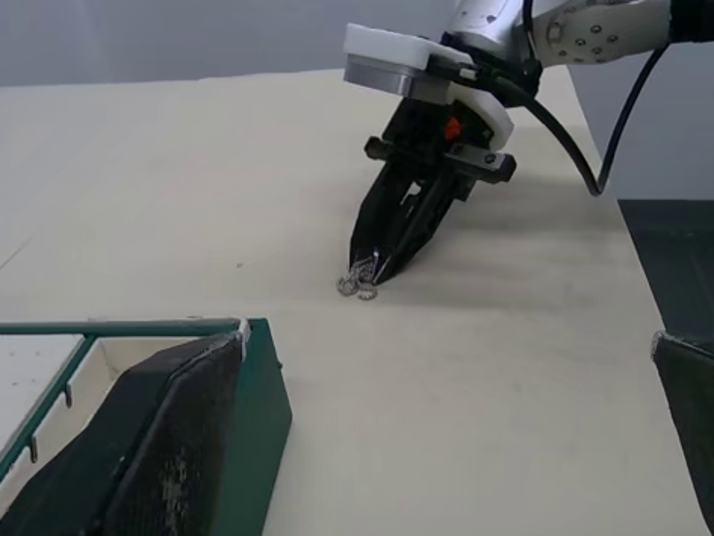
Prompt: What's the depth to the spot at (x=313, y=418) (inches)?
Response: Looks like 10.4 inches.

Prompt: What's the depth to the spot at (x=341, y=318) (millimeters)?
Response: The depth is 316 millimeters.

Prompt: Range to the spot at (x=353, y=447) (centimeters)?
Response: Somewhere near 25.0 centimeters.

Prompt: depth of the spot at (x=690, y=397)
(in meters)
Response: 0.085 meters from the camera.

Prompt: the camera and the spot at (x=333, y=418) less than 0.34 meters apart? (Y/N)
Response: Y

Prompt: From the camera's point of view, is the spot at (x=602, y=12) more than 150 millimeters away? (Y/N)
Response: Y

